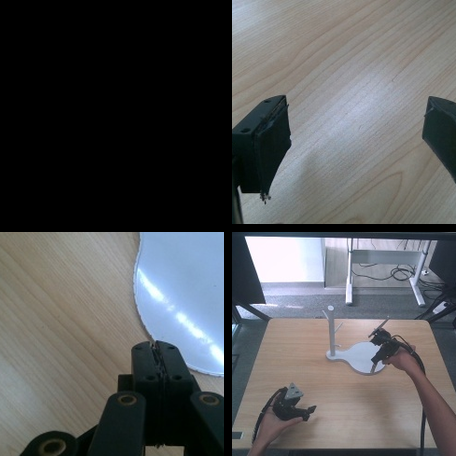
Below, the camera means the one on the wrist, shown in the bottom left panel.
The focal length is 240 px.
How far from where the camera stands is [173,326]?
0.672 feet

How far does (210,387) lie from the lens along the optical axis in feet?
0.681

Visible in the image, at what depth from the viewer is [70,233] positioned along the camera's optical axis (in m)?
0.239

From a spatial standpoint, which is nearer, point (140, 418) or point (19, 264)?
point (140, 418)

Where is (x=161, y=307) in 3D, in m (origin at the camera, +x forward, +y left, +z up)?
(0.208, -0.044, 0.032)

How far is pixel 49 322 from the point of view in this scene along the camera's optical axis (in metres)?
0.238

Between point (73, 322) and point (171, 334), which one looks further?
point (73, 322)

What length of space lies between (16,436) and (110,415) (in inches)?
8.17

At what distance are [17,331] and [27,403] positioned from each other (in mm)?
71

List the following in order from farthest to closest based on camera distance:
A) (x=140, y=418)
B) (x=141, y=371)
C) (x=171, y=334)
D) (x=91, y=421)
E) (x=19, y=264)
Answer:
(x=19, y=264) → (x=91, y=421) → (x=171, y=334) → (x=141, y=371) → (x=140, y=418)

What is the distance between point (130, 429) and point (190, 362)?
6.11 inches

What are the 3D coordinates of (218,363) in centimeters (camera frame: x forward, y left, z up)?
(19.6, -9.1, -1.7)

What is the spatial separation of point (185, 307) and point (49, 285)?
0.132 m

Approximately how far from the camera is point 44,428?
0.763 feet

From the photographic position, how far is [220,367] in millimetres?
196

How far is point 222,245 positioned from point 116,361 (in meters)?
0.141

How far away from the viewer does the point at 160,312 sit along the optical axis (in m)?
0.208

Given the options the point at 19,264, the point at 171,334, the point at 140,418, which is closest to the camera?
the point at 140,418

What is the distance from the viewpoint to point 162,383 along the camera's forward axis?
0.083m

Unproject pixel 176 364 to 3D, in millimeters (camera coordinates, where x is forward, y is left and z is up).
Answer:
(90, -25, -8)

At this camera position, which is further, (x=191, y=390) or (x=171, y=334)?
(x=171, y=334)

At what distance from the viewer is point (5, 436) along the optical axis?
239mm

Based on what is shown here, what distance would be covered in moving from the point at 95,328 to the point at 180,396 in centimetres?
15.9
